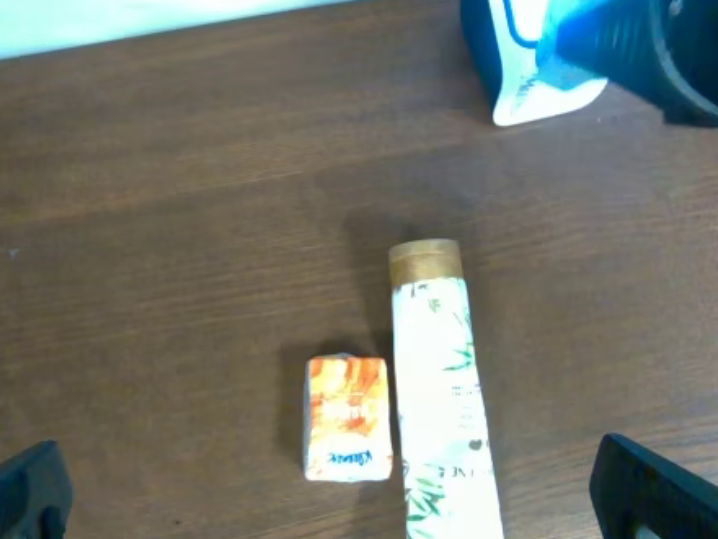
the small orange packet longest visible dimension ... 3 in
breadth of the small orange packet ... 2 in
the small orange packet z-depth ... 13 in
